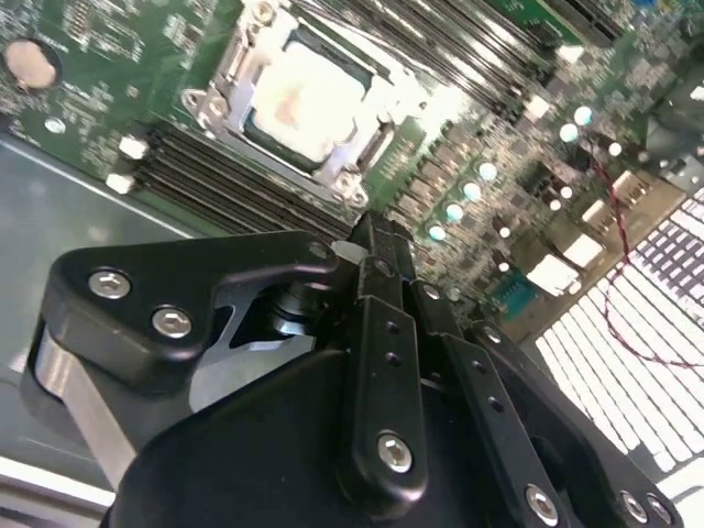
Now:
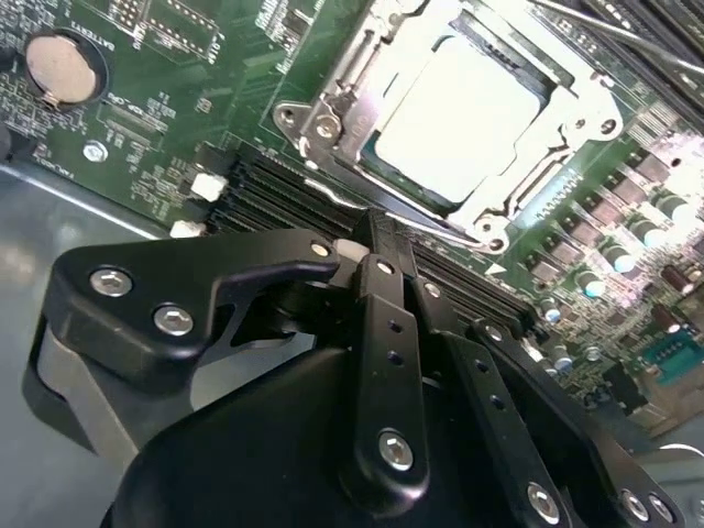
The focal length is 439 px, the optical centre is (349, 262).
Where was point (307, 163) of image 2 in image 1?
[207, 133]
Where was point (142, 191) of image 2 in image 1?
[90, 157]
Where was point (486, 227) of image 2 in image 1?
[344, 182]
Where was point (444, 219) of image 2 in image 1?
[313, 177]
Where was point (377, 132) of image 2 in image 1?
[254, 110]
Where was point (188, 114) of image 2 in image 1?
[122, 99]
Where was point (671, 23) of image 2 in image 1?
[447, 34]
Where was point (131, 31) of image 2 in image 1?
[80, 39]
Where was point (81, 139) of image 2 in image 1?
[45, 116]
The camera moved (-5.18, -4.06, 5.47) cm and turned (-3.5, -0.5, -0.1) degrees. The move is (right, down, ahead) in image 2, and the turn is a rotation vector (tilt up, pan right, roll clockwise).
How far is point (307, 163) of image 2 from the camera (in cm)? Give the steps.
In image 1: (207, 133)
Lens distortion: small
Corrected for the turn = (207, 133) rotated by (3.5, 0.5, 0.1) degrees = (209, 103)
Shift in x = 209 - 307 = -98 px
Pixels from centre = 209 - 349 = -140 px
Depth = (focal length × move right - pixels from centre × move ahead) / shift = (439 × (-5.18) - (-140) × 5.47) / (-98) = (-2274.02 - (-765.8)) / (-98) = -1508.22 / (-98) = 15.4 cm
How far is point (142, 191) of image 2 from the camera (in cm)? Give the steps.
In image 1: (90, 157)
Lens distortion: small
Corrected for the turn = (90, 157) rotated by (3.5, 0.5, 0.1) degrees = (91, 128)
Shift in y = 128 - 191 = -63 px
Pixels from centre = 128 - 262 = -134 px
Depth = (focal length × move down - pixels from centre × move ahead) / shift = (439 × (-4.06) - (-134) × 5.47) / (-63) = (-1782.34 - (-732.98)) / (-63) = -1049.36 / (-63) = 16.7 cm
